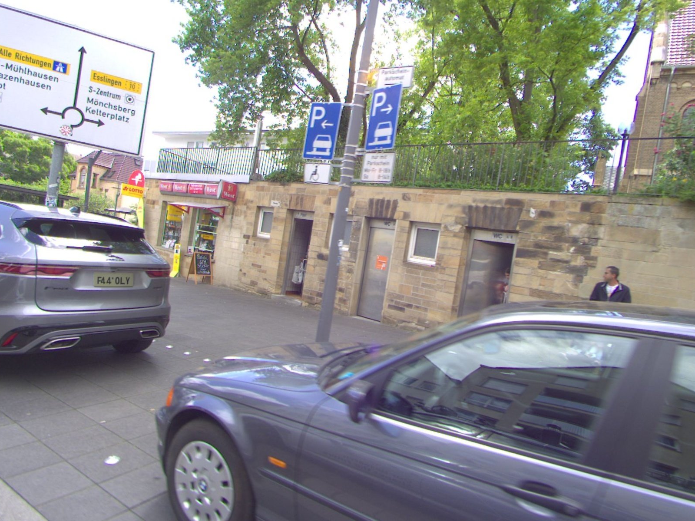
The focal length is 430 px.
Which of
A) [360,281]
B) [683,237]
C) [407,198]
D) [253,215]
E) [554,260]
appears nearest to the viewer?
[683,237]

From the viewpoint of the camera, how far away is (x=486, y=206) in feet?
27.5

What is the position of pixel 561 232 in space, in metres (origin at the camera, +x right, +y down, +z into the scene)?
(3.81, -0.48, 7.56)

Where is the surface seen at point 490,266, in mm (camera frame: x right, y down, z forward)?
(2969, 125, 8823)

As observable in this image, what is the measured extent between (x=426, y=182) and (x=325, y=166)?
588cm

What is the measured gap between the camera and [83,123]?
8.01m

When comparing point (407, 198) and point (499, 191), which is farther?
point (407, 198)

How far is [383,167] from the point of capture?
14.3 ft

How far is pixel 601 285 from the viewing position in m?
6.67

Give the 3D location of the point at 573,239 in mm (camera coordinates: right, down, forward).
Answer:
(3936, -353, 7378)

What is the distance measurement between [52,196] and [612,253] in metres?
25.1

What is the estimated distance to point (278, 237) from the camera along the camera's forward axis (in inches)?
480

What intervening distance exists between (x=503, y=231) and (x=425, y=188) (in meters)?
2.10

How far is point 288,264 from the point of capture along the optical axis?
39.9 feet

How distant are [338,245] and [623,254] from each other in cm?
624

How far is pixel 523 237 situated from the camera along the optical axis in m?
7.93

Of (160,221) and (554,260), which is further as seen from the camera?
(160,221)

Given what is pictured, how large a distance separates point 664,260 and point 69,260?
7.85m

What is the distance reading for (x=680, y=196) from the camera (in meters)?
6.49

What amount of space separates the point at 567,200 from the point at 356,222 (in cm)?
469

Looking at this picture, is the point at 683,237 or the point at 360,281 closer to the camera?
the point at 683,237

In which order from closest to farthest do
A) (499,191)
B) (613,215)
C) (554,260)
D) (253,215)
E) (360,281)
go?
(613,215) < (554,260) < (499,191) < (360,281) < (253,215)

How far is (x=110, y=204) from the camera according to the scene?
59224 millimetres
